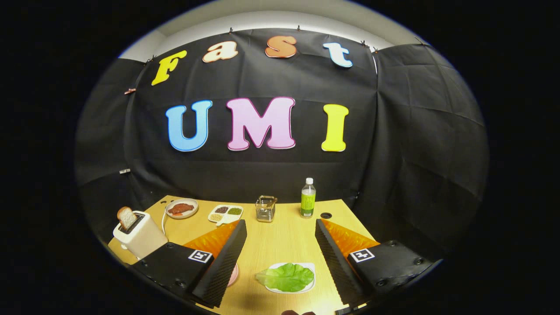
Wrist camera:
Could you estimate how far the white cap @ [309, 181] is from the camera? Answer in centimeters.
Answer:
about 57.9 cm
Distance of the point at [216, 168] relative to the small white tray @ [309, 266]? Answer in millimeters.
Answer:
about 715 mm
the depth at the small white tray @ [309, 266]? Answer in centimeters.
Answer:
about 32.6 cm
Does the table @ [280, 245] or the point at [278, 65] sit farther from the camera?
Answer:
the point at [278, 65]
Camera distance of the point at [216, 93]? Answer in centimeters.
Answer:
about 64.6 cm
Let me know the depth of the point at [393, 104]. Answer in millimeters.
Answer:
about 662 mm
